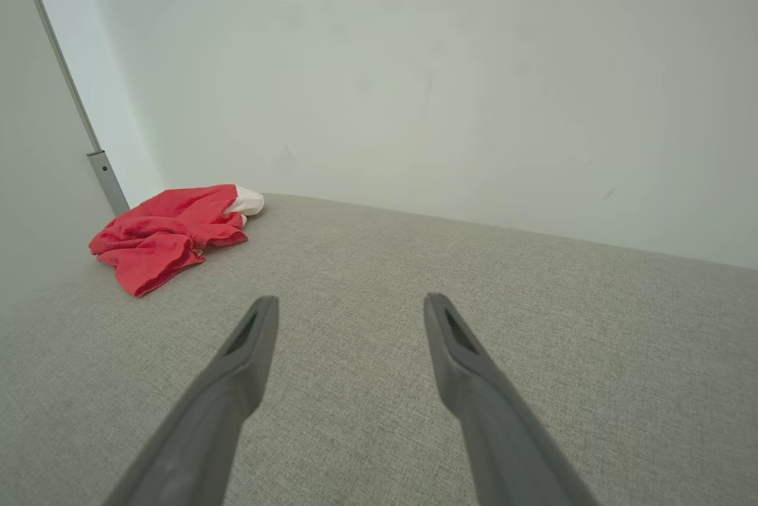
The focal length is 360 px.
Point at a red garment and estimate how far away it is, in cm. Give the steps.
Position in the image: (150, 242)
Edge pixels: (111, 265), (235, 199)
Apparent size = √((235 − 111)² + (265 − 199)²) = 140 px
Real size ≈ 14.9 cm
Distance = focal length × real size ÷ apparent size = 360 × 14.9 ÷ 140 = 38.3 cm
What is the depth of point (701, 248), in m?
0.447
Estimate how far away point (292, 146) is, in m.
0.736
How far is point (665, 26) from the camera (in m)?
0.373
